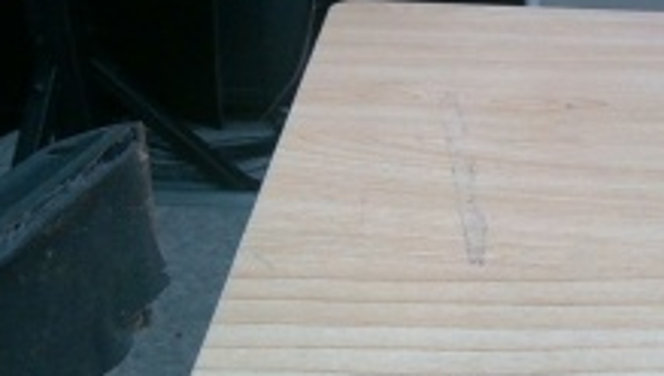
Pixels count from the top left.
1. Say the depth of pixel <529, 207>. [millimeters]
approx. 221 mm
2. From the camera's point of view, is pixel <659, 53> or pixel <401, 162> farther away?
pixel <659, 53>
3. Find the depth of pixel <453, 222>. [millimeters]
approx. 215 mm
